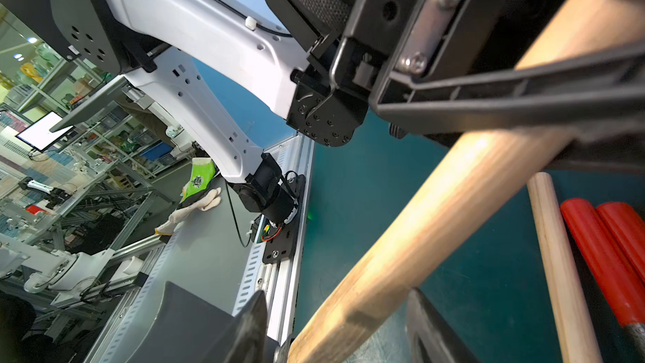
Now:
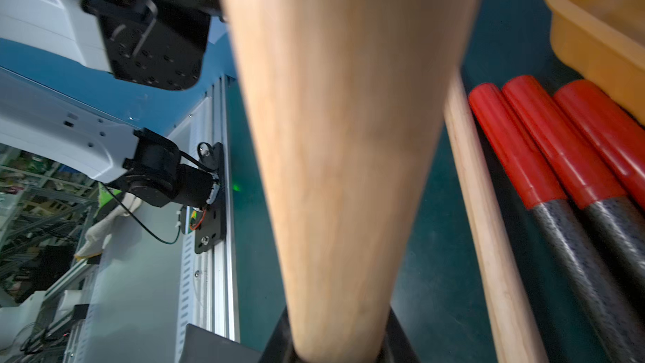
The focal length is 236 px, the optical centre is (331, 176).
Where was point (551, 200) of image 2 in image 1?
out of view
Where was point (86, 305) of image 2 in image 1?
[146, 276]
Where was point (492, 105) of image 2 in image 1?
[586, 219]
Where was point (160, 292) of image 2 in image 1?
[218, 286]
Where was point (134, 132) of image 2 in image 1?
[262, 154]
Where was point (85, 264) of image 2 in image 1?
[157, 240]
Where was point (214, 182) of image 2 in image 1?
[294, 207]
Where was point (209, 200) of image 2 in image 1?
[286, 220]
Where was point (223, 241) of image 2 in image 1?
[290, 260]
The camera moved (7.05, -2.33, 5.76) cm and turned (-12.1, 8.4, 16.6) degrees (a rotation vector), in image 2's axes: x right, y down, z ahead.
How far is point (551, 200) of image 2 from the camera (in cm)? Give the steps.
Match in image 1: out of view, so can't triangulate
Depth by eye ≈ 16.6 cm
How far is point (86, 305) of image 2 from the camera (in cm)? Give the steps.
Match in image 1: (146, 276)
Lens distortion: small, but non-square pixels can throw off triangulation
Depth by eye ≈ 60.0 cm
